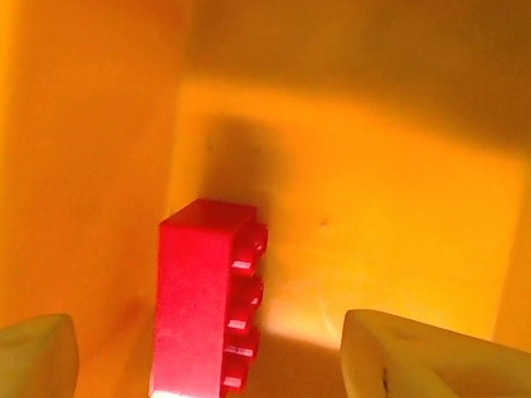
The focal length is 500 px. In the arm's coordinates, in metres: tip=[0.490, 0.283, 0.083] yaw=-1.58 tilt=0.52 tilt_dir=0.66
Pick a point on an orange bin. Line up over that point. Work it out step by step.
Orange bin: pixel (345, 37)
Where the gripper would land: (260, 270)
Error right in the picture ≈ 0.021 m
Error up in the picture ≈ 0.063 m
Picture right, in the arm's axes = (cos(yaw), sin(yaw)) = (cos(-1.58), sin(-1.58)) = (-0.009, -1.000)
Picture up, in the arm's axes = (-sin(yaw), cos(yaw)) = (1.000, -0.009)
Move = error right · picture right + error up · picture up = 0.021 · (-0.009, -1.000) + 0.063 · (1.000, -0.009) = (0.063, -0.022) m
New position = tip + move = (0.490, 0.283) + (0.063, -0.022) = (0.553, 0.261) m
Distance to move = √(0.063² + (-0.022)²) = 0.067 m
Lined up before the move (within 0.02 m)? 0.067 ≥ 0.02, so no
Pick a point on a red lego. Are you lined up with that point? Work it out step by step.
Red lego: pixel (212, 241)
Where the gripper would land: (260, 270)
Error right in the picture ≈ -0.009 m
Error up in the picture ≈ 0.010 m
Picture right, in the arm's axes = (cos(yaw), sin(yaw)) = (cos(-1.58), sin(-1.58)) = (-0.009, -1.000)
Picture up, in the arm's axes = (-sin(yaw), cos(yaw)) = (1.000, -0.009)
Move = error right · picture right + error up · picture up = -0.009 · (-0.009, -1.000) + 0.010 · (1.000, -0.009) = (0.010, 0.009) m
New position = tip + move = (0.490, 0.283) + (0.010, 0.009) = (0.500, 0.292) m
Distance to move = √(0.010² + 0.009²) = 0.013 m
Lined up (within 0.02 m)? 0.013 < 0.02, so yes
